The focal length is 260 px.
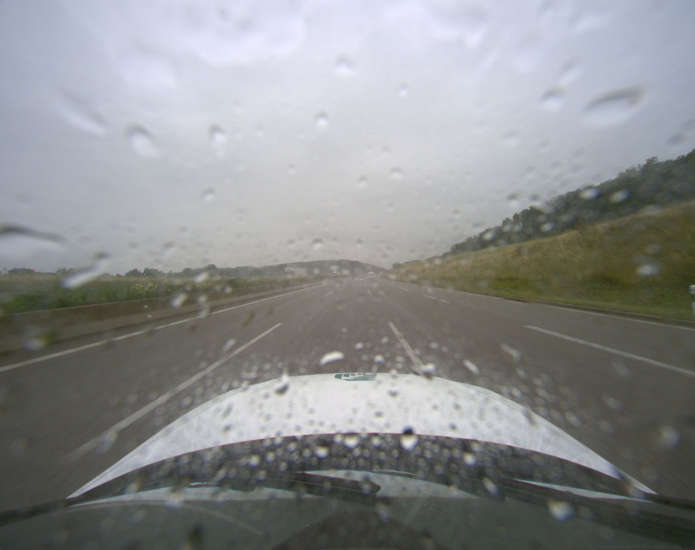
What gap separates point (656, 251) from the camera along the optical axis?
537 inches

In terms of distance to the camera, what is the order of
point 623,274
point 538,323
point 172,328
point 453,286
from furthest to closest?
point 453,286 → point 623,274 → point 172,328 → point 538,323

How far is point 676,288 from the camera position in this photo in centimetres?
1097

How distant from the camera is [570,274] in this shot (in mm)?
17034

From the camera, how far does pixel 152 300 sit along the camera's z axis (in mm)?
10164

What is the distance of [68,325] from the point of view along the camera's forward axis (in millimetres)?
6902

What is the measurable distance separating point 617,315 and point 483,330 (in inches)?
268

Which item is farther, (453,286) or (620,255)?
(453,286)

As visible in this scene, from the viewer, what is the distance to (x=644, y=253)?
1404cm

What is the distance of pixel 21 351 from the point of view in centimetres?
580

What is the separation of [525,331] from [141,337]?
1018cm

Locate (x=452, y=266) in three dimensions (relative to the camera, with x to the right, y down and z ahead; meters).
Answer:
(17.57, -1.39, 43.26)

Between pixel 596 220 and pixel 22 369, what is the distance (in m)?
32.5

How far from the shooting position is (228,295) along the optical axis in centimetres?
1522

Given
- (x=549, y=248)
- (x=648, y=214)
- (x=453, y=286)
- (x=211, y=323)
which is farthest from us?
(x=453, y=286)

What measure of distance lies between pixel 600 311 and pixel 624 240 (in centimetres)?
1070

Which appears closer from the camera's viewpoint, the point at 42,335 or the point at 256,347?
the point at 256,347

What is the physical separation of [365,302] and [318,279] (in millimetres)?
34325

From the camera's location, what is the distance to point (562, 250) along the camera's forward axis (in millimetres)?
20832

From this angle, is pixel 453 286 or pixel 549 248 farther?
pixel 453 286

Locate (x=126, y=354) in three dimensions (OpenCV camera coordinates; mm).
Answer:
(-4667, 1659, 5618)

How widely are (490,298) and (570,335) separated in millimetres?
9246

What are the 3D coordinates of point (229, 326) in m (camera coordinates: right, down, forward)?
(-3.84, 1.65, 8.57)
